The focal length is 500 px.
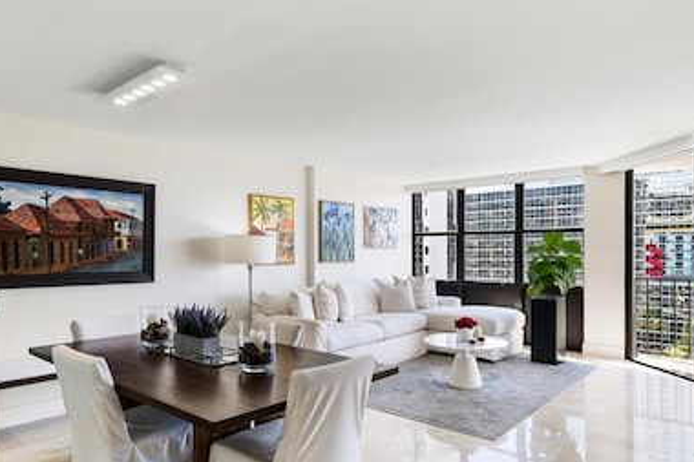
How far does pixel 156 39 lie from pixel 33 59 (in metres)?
0.80

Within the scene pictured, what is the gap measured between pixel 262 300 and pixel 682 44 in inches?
162

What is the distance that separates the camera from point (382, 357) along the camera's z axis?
215 inches

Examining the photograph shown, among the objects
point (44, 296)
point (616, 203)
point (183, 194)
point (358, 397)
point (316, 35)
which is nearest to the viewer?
point (358, 397)

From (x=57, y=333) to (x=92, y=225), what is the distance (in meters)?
0.93

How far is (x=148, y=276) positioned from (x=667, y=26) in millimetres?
4169

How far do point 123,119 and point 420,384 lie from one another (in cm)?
352

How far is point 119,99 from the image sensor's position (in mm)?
3177

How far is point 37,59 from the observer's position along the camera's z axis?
2.77m

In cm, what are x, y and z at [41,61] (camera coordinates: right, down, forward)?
(-167, -91, 279)

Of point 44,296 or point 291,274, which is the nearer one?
point 44,296

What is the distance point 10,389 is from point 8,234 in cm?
117

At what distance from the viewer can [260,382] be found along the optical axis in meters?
2.25

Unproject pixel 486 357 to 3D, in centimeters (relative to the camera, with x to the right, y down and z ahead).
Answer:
(162, 148, 569)

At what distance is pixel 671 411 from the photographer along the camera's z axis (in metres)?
3.92

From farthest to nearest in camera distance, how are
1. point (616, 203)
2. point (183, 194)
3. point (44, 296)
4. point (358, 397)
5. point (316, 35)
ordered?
point (616, 203) → point (183, 194) → point (44, 296) → point (316, 35) → point (358, 397)

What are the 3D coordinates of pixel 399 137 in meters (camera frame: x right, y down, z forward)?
(0.47, -0.83, 4.65)

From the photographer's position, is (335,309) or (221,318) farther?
(335,309)

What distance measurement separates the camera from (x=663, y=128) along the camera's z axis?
4362mm

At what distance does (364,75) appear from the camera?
9.97 ft

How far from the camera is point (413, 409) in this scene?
4022 mm

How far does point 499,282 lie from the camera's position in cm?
720

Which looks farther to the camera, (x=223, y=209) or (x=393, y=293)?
(x=393, y=293)
